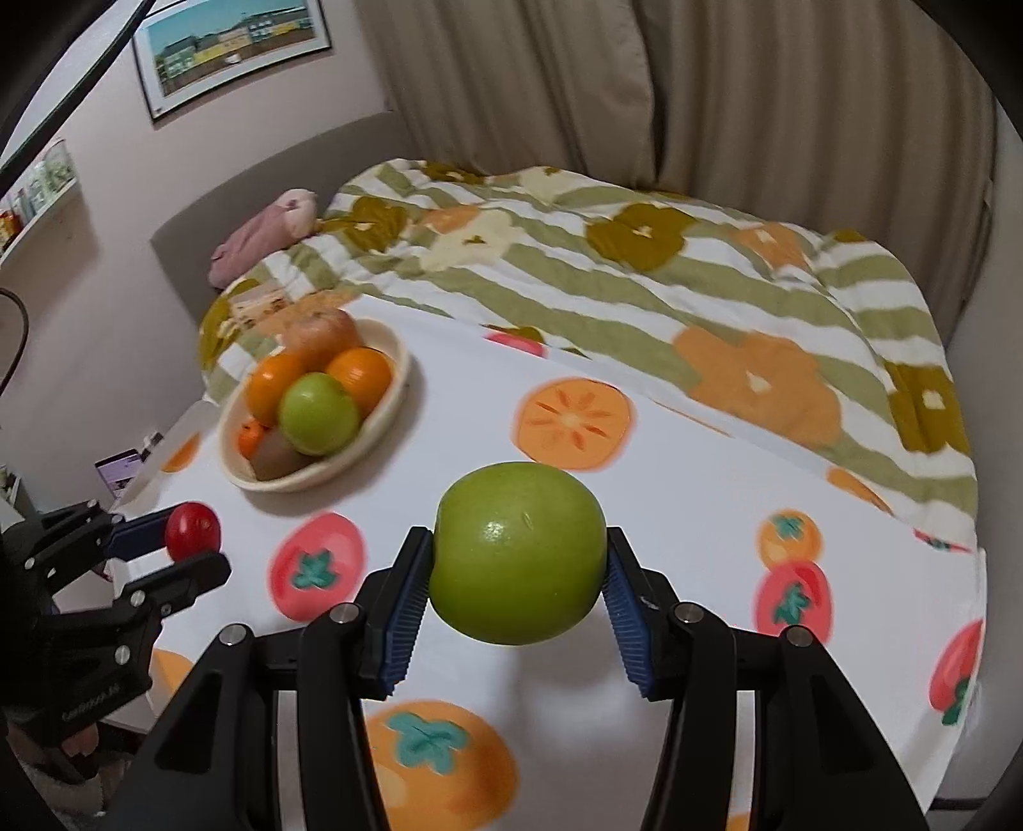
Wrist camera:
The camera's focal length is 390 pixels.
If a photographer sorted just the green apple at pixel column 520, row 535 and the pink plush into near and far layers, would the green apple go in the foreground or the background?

the foreground

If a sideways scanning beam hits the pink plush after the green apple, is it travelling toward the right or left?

left

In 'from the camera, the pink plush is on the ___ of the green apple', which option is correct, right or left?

left

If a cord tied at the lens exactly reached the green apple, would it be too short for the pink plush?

yes

